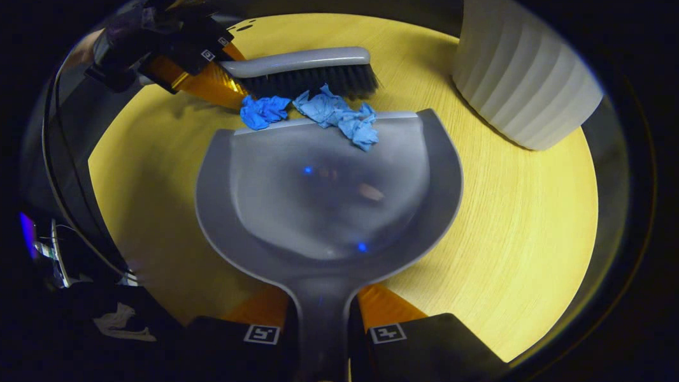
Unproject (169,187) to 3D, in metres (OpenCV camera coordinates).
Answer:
(-0.195, -0.003, 0.174)

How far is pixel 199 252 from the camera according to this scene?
149mm

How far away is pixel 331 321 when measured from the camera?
87 mm

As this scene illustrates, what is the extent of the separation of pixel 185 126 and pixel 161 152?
0.179 ft

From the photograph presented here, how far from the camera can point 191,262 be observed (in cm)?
14.5

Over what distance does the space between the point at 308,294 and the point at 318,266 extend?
35 mm

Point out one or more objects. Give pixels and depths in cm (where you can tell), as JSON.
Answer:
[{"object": "bin", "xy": [518, 90]}, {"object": "broom", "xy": [302, 71], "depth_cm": 15.2}, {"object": "dustpan", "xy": [327, 194], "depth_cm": 16.2}]

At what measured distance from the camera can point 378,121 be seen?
173 mm

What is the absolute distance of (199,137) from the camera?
193 mm

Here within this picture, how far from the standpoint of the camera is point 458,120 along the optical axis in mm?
173

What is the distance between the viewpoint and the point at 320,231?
15.3 cm

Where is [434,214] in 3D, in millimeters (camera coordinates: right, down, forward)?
(68, 19, 134)

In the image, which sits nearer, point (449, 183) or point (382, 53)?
point (449, 183)

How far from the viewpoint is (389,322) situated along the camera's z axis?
76 millimetres

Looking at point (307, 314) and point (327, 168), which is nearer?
point (307, 314)

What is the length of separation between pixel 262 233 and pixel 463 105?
9.98 inches

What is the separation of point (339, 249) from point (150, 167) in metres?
0.275
